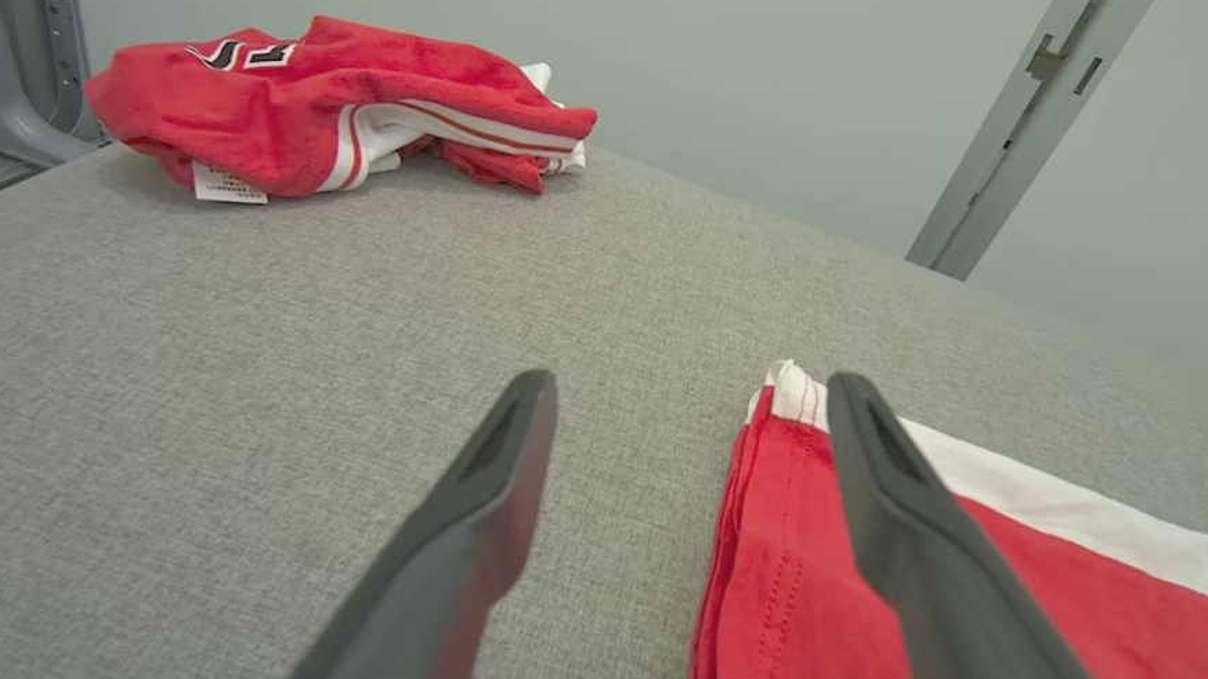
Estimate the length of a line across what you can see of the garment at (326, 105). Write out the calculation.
Actual span ≈ 19.2 cm
Edges: (95, 110), (553, 102)
Span in the image = √((553 - 95)² + (110 - 102)²) = 458 px
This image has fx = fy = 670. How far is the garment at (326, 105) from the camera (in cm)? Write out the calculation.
Depth = focal length · actual span / span in the image = 670 · 19.2 / 458 = 28.1 cm
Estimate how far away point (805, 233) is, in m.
0.430
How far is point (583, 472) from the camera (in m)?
0.216
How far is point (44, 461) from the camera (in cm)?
17.3
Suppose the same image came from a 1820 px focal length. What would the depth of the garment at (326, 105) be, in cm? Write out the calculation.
Depth = focal length · actual span / span in the image = 1820 · 19.2 / 458 = 76.3 cm
